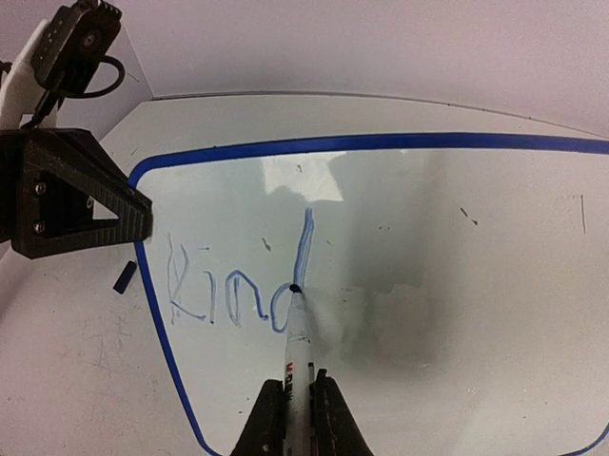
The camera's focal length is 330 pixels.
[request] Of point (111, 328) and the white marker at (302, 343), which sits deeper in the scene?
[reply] point (111, 328)
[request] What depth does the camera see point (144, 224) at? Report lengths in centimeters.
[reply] approx. 14.4cm
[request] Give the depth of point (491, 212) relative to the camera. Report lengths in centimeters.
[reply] approx. 12.2cm
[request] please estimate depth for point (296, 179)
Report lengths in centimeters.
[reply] approx. 13.0cm
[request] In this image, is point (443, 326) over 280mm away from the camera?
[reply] nope
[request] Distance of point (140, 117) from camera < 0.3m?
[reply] nope
